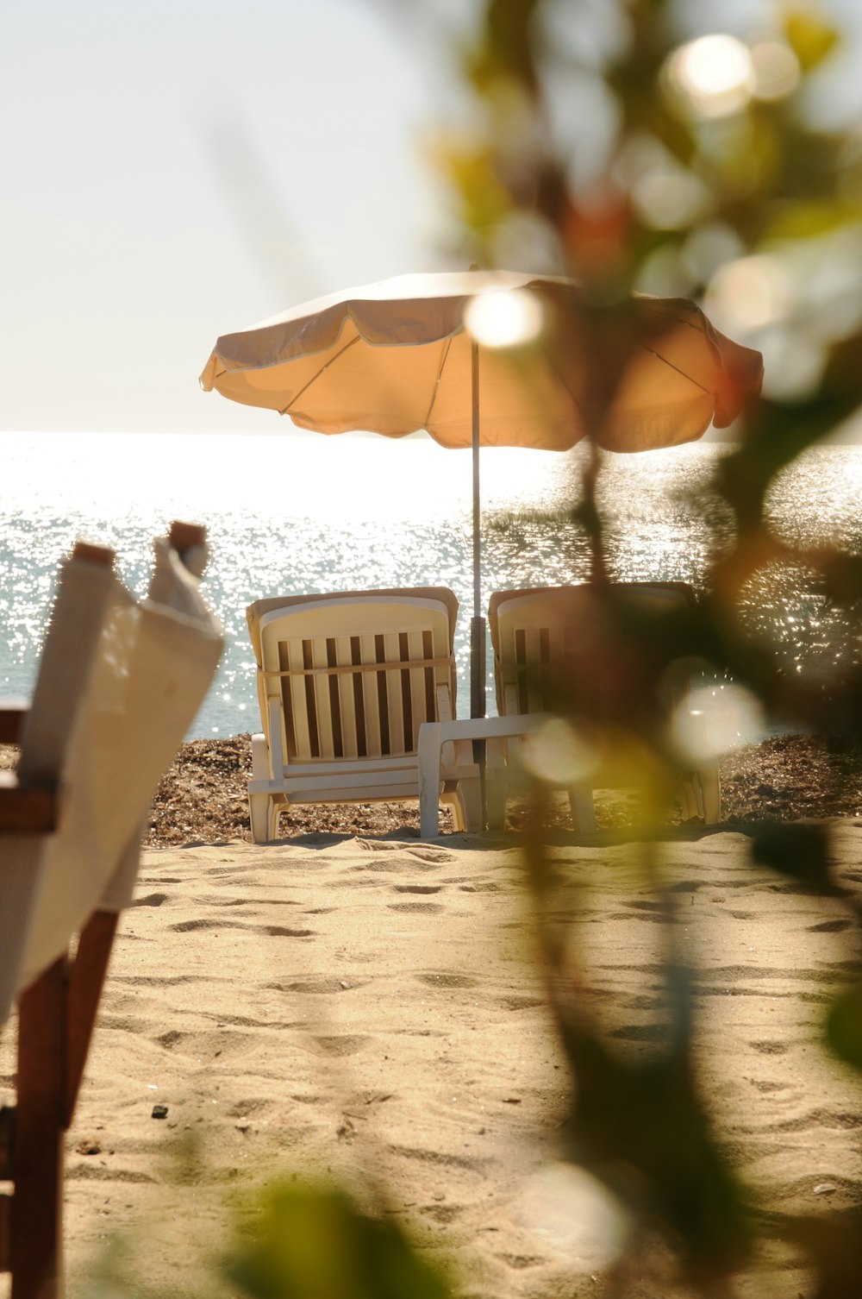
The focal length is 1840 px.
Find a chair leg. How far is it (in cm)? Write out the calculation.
Position in the image: (86, 996)
Endpoints: (65, 1124), (102, 911)
Size in the image = sqrt((102 - 65)^2 + (1124 - 911)^2) = 216 px
True size: about 27.9 cm
Depth = focal length * true size / size in the image = 1840 * 27.9 / 216 = 237.7 cm
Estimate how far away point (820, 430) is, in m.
1.546
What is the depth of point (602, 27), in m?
1.539
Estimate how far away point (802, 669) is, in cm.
159.3
